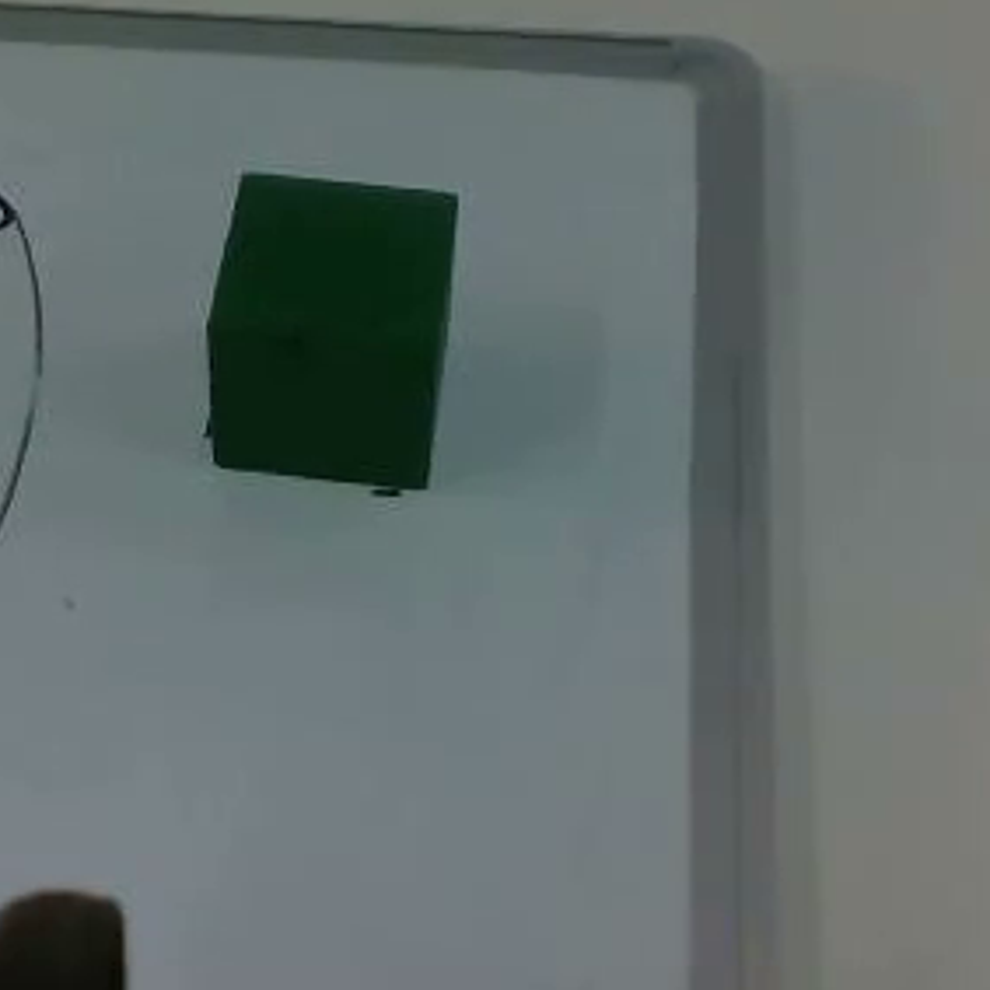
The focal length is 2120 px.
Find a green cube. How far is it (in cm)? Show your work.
Location: (334, 334)
Edge pixels: (313, 477), (342, 185)
Size in pixels = √((342 - 313)² + (477 - 185)²) = 293 px
Actual size ≈ 6.5 cm
Depth = focal length · actual size / size in pixels = 2120 · 6.5 / 293 = 47.0 cm
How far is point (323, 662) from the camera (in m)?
0.450
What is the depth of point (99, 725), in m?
0.443
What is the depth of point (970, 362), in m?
0.502
